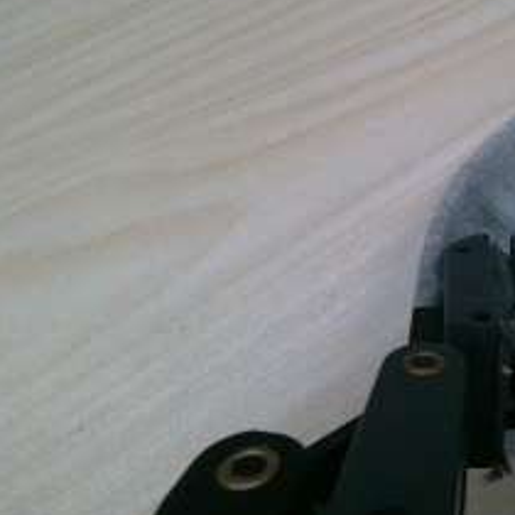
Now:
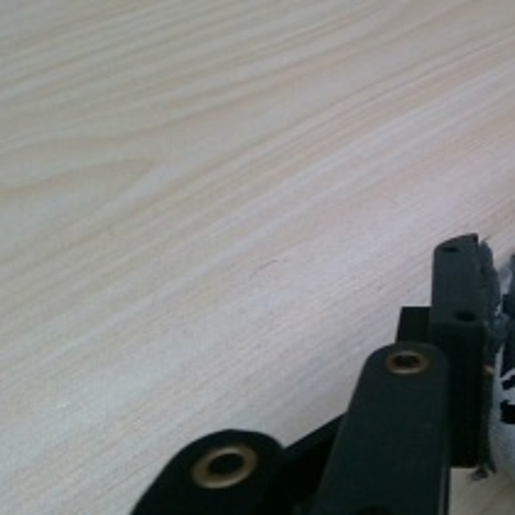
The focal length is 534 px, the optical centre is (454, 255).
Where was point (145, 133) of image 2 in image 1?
[238, 161]
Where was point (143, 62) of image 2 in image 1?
[237, 51]
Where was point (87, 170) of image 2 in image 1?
[161, 218]
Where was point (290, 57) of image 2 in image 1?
[430, 41]
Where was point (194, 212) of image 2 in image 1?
[301, 290]
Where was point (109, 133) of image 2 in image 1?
[191, 161]
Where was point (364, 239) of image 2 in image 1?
out of view
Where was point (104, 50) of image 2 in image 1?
[189, 34]
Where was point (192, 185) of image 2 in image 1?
[298, 245]
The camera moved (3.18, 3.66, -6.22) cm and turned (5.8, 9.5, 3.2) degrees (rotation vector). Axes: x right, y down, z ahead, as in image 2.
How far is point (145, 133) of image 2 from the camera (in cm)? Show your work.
In image 1: (238, 161)
Lens distortion: small
Corrected for the turn = (238, 161) rotated by (-5.8, -9.5, -3.2) degrees = (126, 226)
Parallax in y = 226 − 133 = 93 px
Pixels from centre = 226 − 255 = -29 px
Depth = (focal length × move down − pixels from centre × move ahead) ÷ parallax = (534 × 3.66 − (-29) × (-6.22)) ÷ 93 = (1954.44 − 180.38) ÷ 93 = 1774.06 ÷ 93 = 19.1 cm
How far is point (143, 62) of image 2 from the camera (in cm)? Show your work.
In image 1: (237, 51)
Lens distortion: small
Corrected for the turn = (237, 51) rotated by (-5.8, -9.5, -3.2) degrees = (124, 112)
Parallax in y = 112 − 62 = 50 px
Pixels from centre = 112 − 255 = -143 px
Depth = (focal length × move down − pixels from centre × move ahead) ÷ parallax = (534 × 3.66 − (-143) × (-6.22)) ÷ 50 = (1954.44 − 889.46) ÷ 50 = 1064.98 ÷ 50 = 21.3 cm
